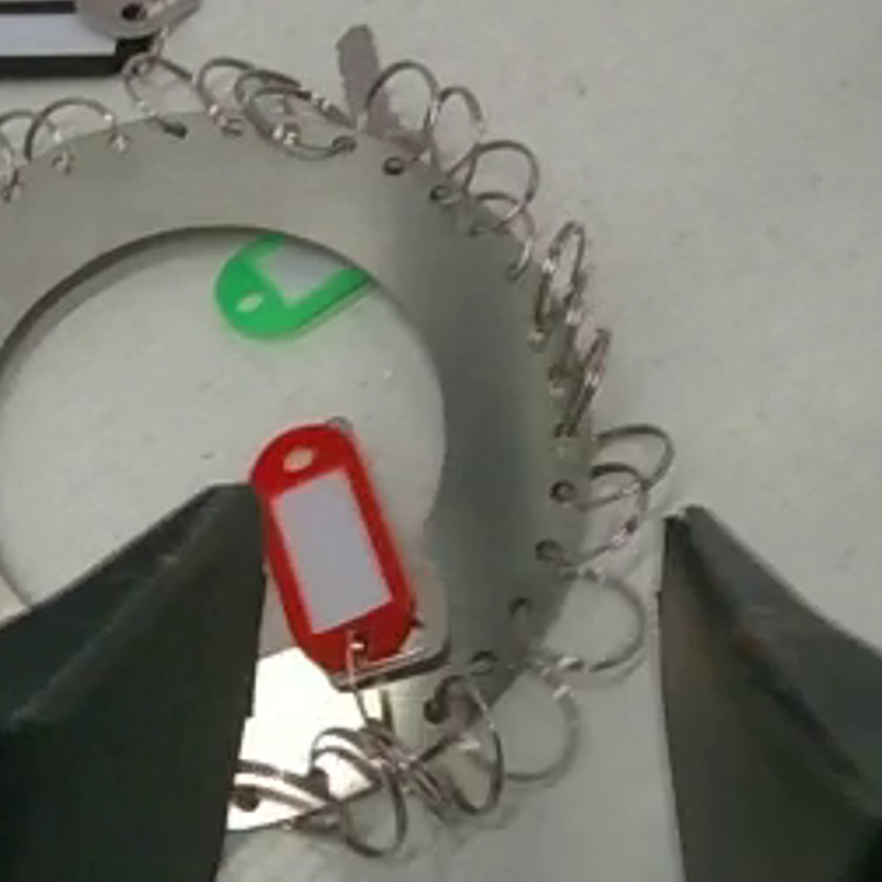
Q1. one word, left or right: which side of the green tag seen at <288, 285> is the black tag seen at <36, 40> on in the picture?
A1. left

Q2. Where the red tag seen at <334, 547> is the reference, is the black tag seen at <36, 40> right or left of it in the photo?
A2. left

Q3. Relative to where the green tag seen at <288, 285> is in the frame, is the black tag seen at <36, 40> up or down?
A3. up

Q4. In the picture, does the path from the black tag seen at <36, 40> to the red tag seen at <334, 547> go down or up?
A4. down

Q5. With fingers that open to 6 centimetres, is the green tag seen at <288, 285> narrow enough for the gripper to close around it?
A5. yep

